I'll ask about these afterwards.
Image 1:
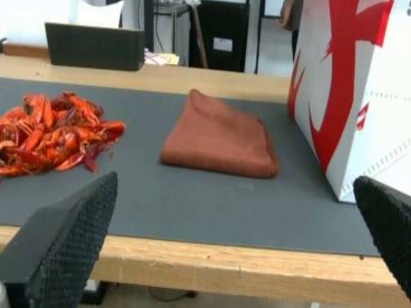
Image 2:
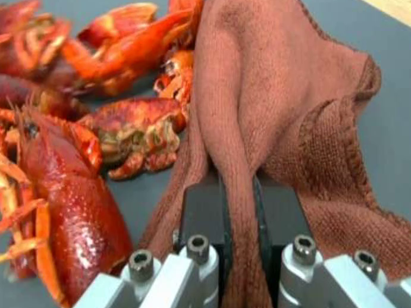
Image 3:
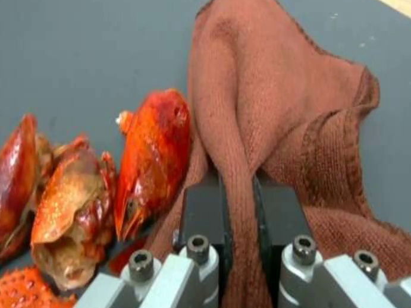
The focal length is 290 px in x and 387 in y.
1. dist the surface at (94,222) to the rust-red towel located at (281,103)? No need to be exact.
About 4 inches apart.
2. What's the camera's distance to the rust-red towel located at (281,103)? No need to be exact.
Estimated at 5 inches.
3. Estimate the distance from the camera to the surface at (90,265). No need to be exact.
I'd estimate 5 inches.
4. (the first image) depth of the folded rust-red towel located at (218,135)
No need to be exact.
16 inches, roughly.
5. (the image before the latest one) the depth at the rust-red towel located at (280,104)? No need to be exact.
Its depth is about 5 inches.
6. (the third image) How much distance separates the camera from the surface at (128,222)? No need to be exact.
Roughly 5 inches from the viewpoint.
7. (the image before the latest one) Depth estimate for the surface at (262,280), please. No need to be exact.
4 inches from the camera.
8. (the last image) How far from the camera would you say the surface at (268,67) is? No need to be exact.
Depth: 5 inches.
